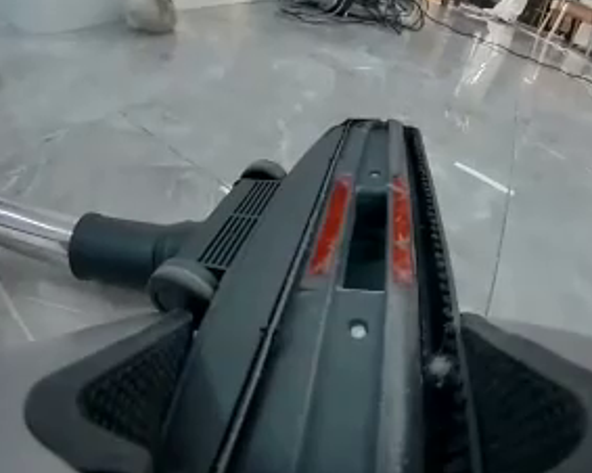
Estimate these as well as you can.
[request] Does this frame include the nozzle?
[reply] yep
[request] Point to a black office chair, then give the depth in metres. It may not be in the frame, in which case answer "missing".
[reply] missing
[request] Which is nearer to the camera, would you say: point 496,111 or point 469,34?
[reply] point 496,111
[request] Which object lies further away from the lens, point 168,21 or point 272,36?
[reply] point 272,36
